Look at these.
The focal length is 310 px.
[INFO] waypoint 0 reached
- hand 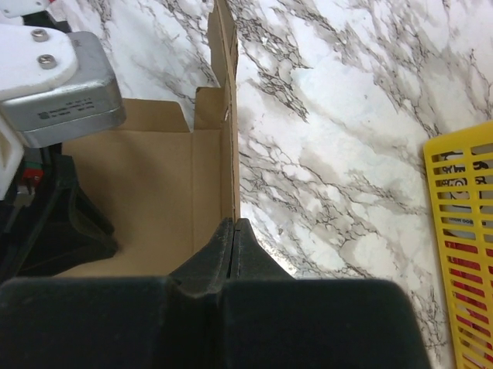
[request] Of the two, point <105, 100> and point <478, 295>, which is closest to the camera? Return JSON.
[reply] {"result": "point <105, 100>"}
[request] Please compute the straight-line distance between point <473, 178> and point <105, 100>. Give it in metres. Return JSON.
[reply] {"result_m": 0.329}
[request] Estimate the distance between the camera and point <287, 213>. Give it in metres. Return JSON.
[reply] {"result_m": 0.312}
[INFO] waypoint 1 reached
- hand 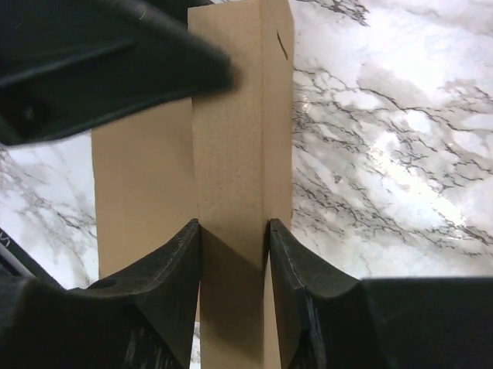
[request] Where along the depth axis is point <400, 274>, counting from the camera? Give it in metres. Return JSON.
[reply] {"result_m": 0.243}
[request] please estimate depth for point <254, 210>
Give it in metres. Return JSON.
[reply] {"result_m": 0.125}
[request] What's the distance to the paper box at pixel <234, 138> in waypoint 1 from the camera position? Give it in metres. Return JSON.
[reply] {"result_m": 0.121}
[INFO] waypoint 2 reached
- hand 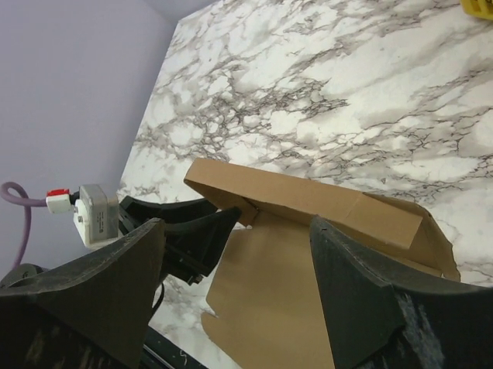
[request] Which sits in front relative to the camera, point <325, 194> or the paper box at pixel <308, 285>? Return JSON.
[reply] {"result": "point <325, 194>"}
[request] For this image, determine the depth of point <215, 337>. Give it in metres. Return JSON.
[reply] {"result_m": 0.403}
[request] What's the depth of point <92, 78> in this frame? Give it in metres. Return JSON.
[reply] {"result_m": 0.711}
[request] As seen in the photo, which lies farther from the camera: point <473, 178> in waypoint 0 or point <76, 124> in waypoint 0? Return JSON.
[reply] {"result": "point <473, 178> in waypoint 0"}
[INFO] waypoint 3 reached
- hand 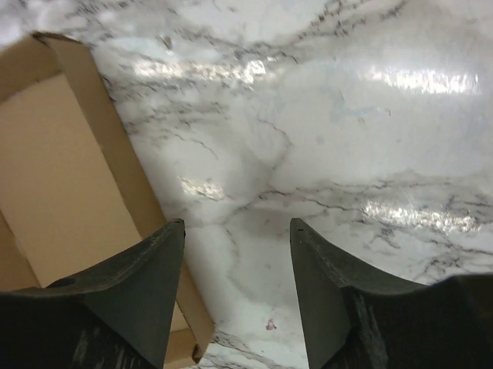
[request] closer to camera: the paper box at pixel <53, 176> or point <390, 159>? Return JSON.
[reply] {"result": "point <390, 159>"}
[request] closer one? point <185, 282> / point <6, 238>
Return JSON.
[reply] {"result": "point <185, 282>"}
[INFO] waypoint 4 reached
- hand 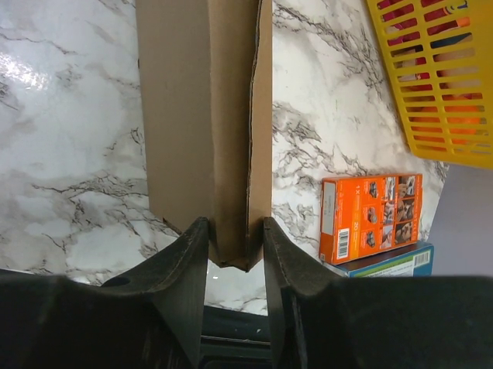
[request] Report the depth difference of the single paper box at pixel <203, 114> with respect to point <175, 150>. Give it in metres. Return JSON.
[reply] {"result_m": -0.041}
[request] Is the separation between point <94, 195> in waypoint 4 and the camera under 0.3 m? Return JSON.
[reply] {"result": true}
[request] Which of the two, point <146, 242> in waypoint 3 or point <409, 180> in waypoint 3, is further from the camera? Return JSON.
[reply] {"result": "point <409, 180> in waypoint 3"}
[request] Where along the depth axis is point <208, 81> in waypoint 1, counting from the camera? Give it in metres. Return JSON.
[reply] {"result_m": 0.110}
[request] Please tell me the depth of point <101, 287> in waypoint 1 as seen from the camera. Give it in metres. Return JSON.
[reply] {"result_m": 0.070}
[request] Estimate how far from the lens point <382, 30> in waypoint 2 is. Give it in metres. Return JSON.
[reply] {"result_m": 0.395}
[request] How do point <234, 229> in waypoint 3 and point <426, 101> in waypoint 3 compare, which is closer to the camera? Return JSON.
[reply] {"result": "point <426, 101> in waypoint 3"}
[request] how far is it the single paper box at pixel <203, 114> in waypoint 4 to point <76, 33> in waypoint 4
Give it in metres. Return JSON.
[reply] {"result_m": 0.148}
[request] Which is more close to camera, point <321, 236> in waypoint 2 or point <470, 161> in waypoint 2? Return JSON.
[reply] {"result": "point <321, 236> in waypoint 2"}
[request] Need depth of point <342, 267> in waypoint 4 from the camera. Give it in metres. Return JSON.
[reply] {"result_m": 0.348}
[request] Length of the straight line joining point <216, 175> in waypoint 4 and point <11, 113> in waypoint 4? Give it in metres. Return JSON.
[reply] {"result_m": 0.163}
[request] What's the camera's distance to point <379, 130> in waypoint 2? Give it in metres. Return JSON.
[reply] {"result_m": 0.353}
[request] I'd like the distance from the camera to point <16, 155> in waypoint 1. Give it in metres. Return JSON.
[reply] {"result_m": 0.317}
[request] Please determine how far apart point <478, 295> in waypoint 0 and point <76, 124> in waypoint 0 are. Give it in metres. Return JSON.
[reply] {"result_m": 0.394}
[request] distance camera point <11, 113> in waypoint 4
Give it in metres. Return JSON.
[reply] {"result_m": 0.203}
